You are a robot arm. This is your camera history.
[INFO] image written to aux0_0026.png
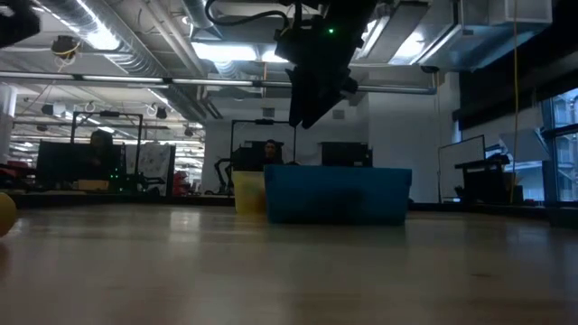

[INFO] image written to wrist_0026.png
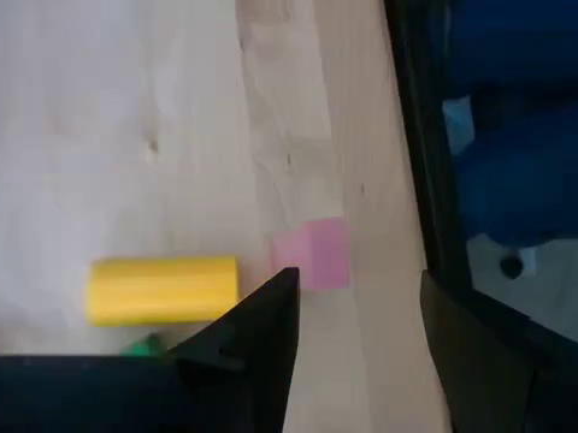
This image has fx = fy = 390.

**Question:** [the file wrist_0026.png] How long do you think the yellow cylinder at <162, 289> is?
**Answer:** 2.4in

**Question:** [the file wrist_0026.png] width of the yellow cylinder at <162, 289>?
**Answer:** 1.1in

